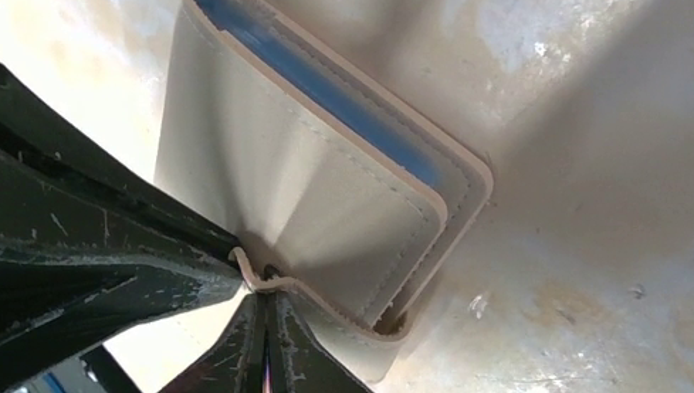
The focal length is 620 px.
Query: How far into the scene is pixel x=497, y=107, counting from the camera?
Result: 11.2 cm
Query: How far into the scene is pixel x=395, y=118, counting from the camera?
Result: 12.1 cm
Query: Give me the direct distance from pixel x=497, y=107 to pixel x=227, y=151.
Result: 6.0 cm
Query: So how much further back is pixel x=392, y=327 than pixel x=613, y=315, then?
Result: 2.7 cm
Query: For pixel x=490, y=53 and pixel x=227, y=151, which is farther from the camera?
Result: Pixel x=227, y=151
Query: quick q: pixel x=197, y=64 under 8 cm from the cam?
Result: No
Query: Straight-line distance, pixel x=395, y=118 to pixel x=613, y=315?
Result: 5.4 cm
